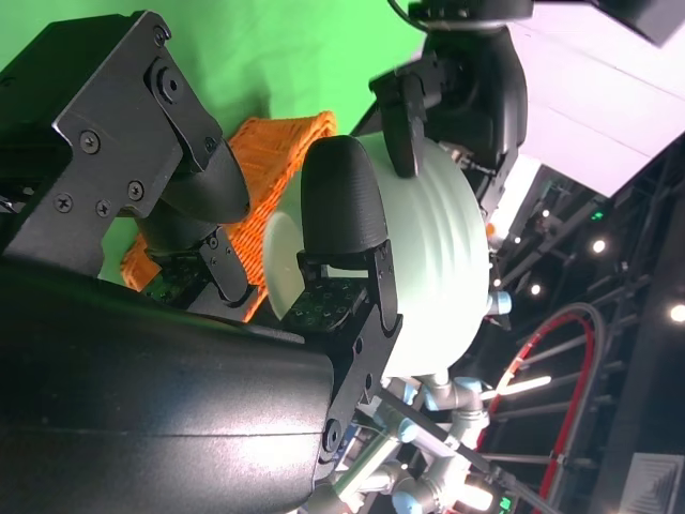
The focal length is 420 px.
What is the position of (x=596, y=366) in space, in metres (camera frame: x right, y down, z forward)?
(2.095, 0.932, 3.465)

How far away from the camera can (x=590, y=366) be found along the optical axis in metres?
3.548

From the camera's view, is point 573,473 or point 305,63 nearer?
point 305,63

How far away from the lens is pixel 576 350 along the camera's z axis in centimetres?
419.1

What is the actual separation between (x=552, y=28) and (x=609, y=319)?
108.91 inches

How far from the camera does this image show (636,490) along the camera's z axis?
2.548 m

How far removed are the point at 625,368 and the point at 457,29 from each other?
12.994ft

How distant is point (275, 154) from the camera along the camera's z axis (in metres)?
0.411

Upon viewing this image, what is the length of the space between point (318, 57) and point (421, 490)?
158.2cm

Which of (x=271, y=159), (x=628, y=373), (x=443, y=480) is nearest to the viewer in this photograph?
(x=271, y=159)

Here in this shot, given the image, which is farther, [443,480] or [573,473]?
[573,473]

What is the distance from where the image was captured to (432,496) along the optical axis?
157.4 cm

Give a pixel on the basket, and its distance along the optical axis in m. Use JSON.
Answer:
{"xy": [269, 161], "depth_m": 0.410}

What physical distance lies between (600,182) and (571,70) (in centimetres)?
75.4

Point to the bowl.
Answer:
(439,269)

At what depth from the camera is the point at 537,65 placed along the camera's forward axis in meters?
2.303

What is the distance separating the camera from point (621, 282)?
3.927 m

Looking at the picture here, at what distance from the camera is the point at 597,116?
2.330 m

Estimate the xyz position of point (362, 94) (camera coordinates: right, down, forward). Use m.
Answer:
(0.029, -0.319, 0.820)
